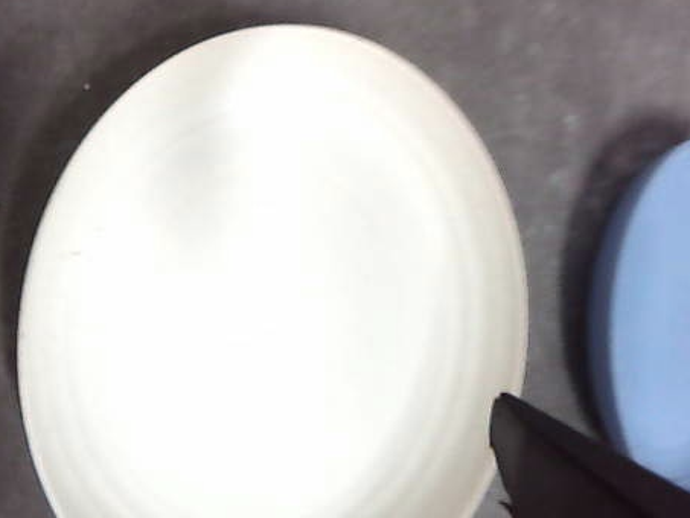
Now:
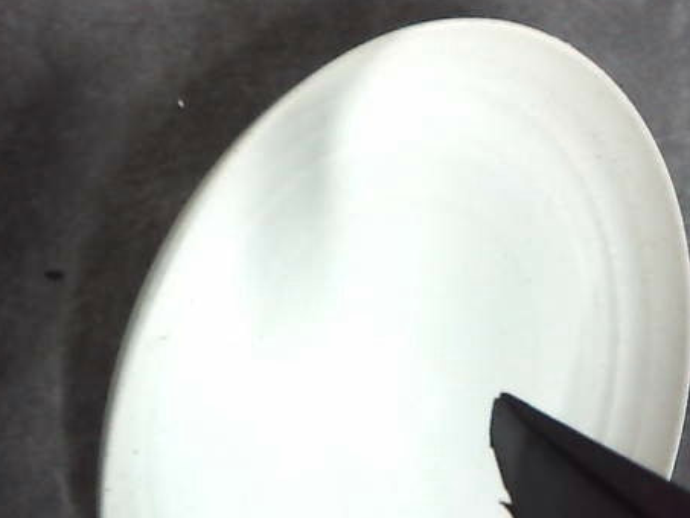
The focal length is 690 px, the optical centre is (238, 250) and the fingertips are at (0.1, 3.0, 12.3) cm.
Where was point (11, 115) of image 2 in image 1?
out of view
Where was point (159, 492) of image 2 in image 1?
[73, 369]
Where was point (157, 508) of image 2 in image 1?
[72, 380]
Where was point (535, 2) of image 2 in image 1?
[374, 24]
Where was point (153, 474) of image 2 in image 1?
[68, 356]
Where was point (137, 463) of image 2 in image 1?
[55, 346]
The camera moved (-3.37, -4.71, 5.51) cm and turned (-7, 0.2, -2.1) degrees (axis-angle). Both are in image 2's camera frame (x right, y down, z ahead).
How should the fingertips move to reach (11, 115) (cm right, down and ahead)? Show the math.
Match in image 1: out of view, so can't triangulate
Estimated depth ≈ 14.2 cm
Right of the camera = (x − centre x) × depth ÷ focal length = (11 − 238) × 14.2 ÷ 690 = -4.7 cm
Down from the camera = (y − centre y) × depth ÷ focal length = (115 − 250) × 14.2 ÷ 690 = -2.8 cm
From the fingertips = (right, down, depth) − fingertips = (-4.7, -2.8, 14.2) − (0.1, 3.0, 12.3) = (-4.8, -5.8, 1.9) cm
Between the fingers? no
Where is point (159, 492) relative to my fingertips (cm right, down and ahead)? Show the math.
Match in image 1: (73, 369)
Lens distortion: small
With the camera's turn undone = (73, 369) rotated by (7, -0.2, 2.1) degrees = (70, 278)
Disparity in y = 278 − 492 = -214 px
Pixels from centre = 278 − 250 = 28 px
Depth = (focal length × move down − pixels from centre × move ahead) ÷ disparity = (690 × (-4.71) − 28 × 5.51) ÷ (-214) = (-3249.9 − 154.28) ÷ (-214) = -3404.18 ÷ (-214) = 15.9 cm
Right of the camera = (x − centre x) × depth ÷ focal length = (159 − 238) × 15.9 ÷ 690 = -1.8 cm
Down from the camera = (y − centre y) × depth ÷ focal length = (492 − 250) × 15.9 ÷ 690 = 5.6 cm
From the fingertips = (right, down, depth) − fingertips = (-1.8, 5.6, 15.9) − (0.1, 3.0, 12.3) = (-1.9, 2.6, 3.6) cm
Between the fingers? no
